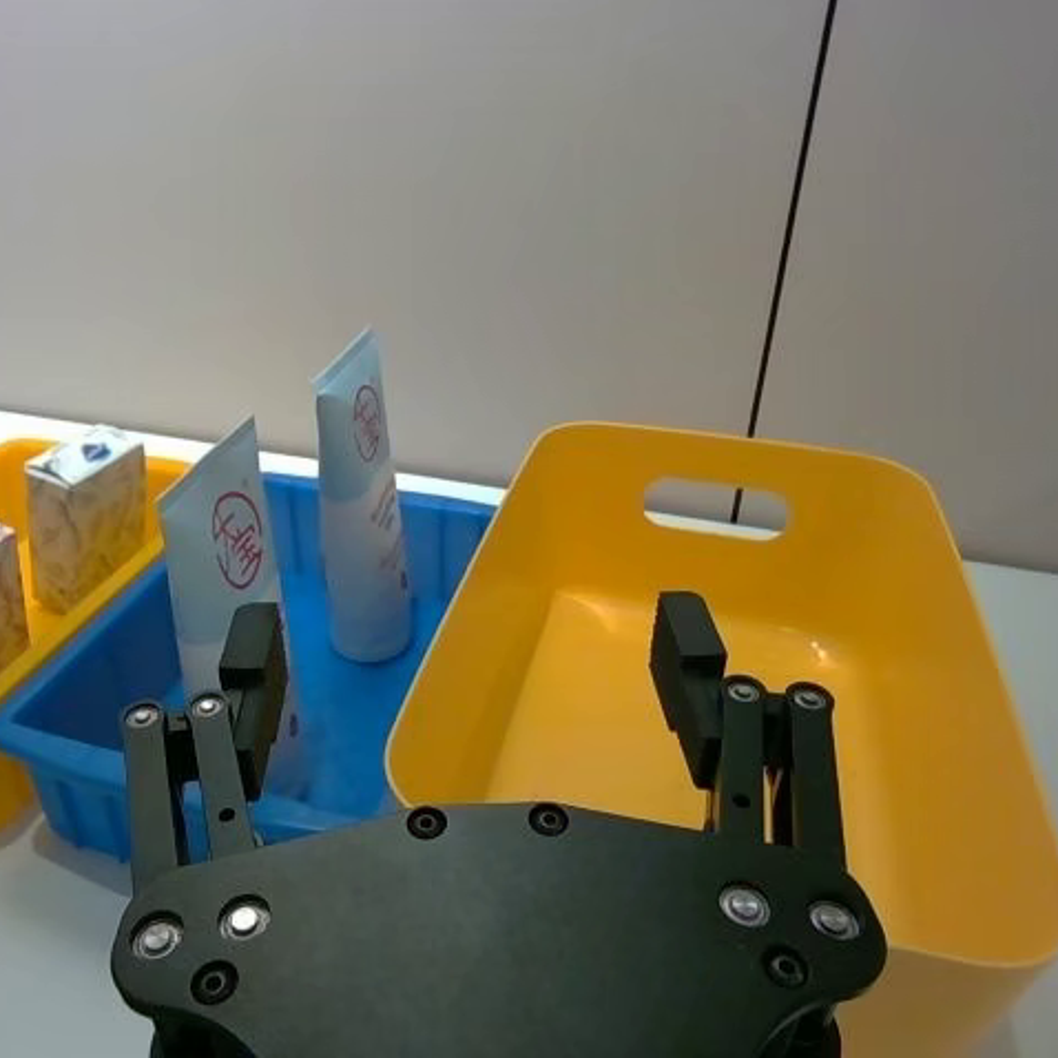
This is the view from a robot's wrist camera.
Q: Planning a pinch grasp on the white tube at (359, 516): how wide is it?
(A) 9.9 centimeters
(B) 6.0 centimeters
(C) 3.7 centimeters
(D) 2.3 centimeters
A: (C) 3.7 centimeters
